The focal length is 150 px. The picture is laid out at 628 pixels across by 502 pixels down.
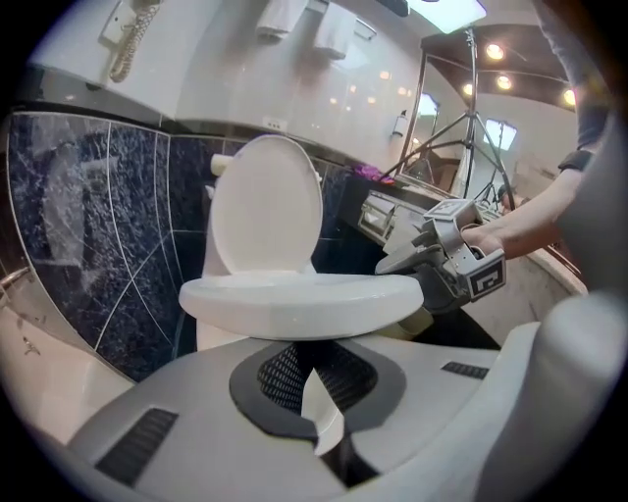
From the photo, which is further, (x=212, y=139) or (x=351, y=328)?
(x=212, y=139)

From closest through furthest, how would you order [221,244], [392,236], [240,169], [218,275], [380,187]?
[240,169] → [221,244] → [218,275] → [392,236] → [380,187]

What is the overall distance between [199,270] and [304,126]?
86.6 cm

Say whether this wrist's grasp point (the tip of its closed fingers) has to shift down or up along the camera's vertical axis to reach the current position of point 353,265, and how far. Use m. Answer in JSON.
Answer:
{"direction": "down", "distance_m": 0.068}

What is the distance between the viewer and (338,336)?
0.081m

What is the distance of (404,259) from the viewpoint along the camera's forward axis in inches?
8.04

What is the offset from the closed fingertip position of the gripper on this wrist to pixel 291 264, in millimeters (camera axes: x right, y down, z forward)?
(-74, 0, 415)

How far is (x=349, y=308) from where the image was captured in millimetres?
83

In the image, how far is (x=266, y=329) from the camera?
8.1cm

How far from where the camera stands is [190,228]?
571 mm

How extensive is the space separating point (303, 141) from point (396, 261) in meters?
0.621

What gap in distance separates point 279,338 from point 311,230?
456 mm

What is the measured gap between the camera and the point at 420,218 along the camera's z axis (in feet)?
1.314

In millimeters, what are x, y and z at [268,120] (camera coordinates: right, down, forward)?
(-167, -516, 470)

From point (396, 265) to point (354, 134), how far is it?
2.369 feet

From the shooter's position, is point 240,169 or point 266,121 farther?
point 266,121

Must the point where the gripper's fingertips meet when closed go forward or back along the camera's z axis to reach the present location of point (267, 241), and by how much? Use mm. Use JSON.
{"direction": "forward", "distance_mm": 362}

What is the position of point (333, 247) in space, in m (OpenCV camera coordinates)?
(0.144, -0.011, 0.931)

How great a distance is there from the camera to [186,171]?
0.453 meters

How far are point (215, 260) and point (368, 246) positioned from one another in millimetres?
954

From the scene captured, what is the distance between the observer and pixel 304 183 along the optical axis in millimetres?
466

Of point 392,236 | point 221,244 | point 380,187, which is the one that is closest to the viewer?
point 221,244

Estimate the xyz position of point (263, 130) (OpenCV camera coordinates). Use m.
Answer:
(-0.186, -0.472, 0.485)

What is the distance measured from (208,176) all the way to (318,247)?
0.667 meters

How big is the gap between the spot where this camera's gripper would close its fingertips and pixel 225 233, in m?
0.408

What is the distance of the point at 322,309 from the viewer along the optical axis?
0.082m

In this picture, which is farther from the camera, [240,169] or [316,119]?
[316,119]
